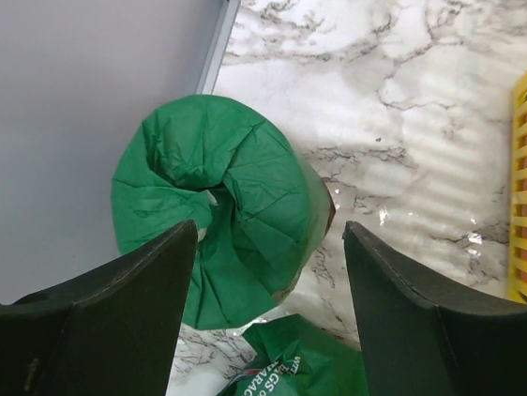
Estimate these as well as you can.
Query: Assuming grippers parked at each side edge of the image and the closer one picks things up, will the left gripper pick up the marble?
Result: no
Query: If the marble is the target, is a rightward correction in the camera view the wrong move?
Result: no
